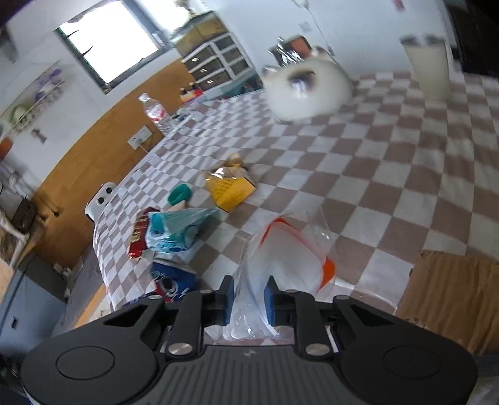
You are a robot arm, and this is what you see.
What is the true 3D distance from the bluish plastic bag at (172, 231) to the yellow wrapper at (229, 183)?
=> about 9.6 cm
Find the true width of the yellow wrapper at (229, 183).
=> about 6.2 cm
